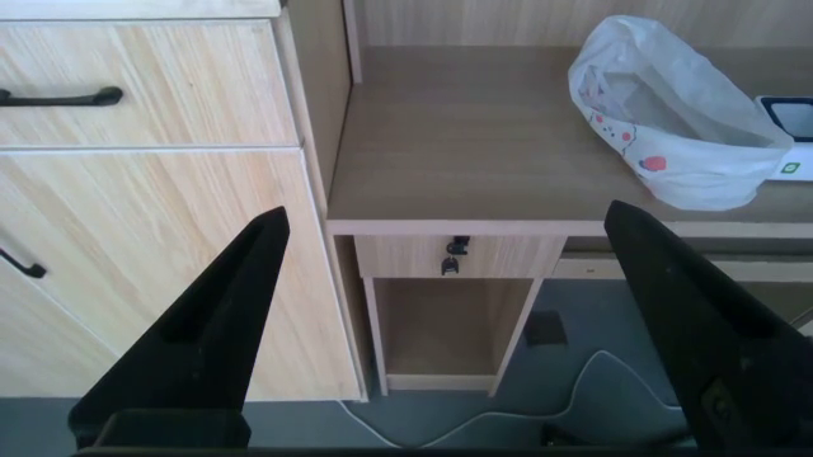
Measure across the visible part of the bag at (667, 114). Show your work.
Actual span ≈ 34.4 cm
Edge pixels: (587, 38), (754, 196)
Apparent span = √((754 - 587)² + (196 - 38)²) = 230 px
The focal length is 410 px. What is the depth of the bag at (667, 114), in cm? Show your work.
Distance from the camera = focal length × actual span / apparent span = 410 × 34.4 / 230 = 61.3 cm
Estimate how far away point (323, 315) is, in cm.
70.8
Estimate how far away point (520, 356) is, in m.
1.15
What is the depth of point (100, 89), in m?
0.39
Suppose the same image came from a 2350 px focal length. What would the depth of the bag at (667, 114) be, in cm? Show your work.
Distance from the camera = focal length × actual span / apparent span = 2350 × 34.4 / 230 = 351.5 cm
